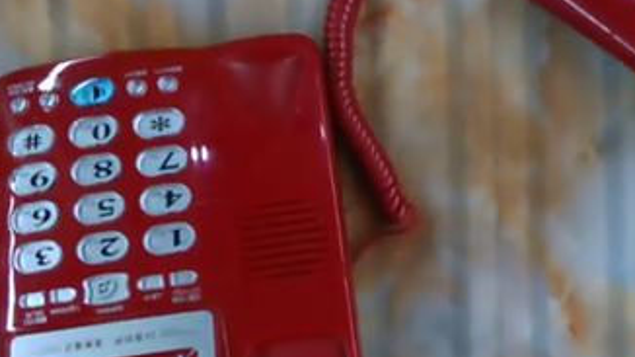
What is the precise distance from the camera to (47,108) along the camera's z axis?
44.7 centimetres

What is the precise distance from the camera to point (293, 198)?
41.9 cm

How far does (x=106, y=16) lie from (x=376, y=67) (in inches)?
5.51

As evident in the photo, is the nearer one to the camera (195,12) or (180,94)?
(180,94)

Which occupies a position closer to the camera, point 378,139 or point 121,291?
point 121,291

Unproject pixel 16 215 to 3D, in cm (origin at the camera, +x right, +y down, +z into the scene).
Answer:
(-13.8, 1.8, 43.5)

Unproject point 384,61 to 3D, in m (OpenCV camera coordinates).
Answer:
(0.034, -0.060, 0.455)

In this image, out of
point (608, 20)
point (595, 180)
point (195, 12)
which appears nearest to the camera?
point (608, 20)

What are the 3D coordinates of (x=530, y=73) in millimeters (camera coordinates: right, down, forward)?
(108, -54, 443)

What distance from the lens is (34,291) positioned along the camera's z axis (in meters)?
0.424

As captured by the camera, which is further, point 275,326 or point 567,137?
point 567,137

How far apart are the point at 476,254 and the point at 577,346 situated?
70 mm

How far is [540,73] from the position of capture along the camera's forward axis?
44.3cm

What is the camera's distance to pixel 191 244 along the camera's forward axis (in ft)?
1.372

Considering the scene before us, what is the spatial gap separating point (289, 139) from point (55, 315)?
133 mm

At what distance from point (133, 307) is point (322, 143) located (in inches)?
4.51

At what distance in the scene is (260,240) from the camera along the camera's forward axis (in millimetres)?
416

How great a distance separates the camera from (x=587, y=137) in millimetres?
437

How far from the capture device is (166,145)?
1.415ft

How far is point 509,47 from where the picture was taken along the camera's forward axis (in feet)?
1.462

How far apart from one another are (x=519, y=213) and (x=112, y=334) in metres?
0.204

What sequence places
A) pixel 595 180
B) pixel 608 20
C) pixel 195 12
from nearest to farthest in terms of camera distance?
pixel 608 20, pixel 595 180, pixel 195 12

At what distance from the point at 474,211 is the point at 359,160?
2.52 inches
